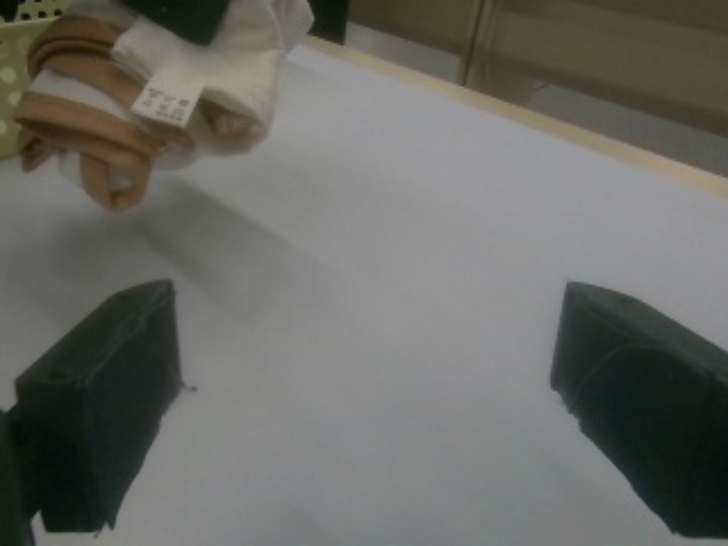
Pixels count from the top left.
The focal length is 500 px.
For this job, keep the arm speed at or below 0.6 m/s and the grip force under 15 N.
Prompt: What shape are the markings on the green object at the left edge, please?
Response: Small round dots.

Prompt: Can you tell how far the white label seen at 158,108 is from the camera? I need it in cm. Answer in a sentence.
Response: The white label seen at 158,108 is at a depth of 16.3 cm.

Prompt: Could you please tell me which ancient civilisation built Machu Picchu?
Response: Machu Picchu was built by the Inca civilisation in the fifteenth century.

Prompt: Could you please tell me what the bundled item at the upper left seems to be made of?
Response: It seems to be made of soft fabric.

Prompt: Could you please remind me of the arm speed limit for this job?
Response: The arm speed limit for this job is 0.6 m/s.

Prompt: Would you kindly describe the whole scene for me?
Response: Two dark gripper fingers reach in from the left and right over a mostly empty, pale surface with a light wooden-looking edge. At the upper left, a bundle of cream and tan cloth with a printed tag appears to be held by something dark, next to a green dotted object.

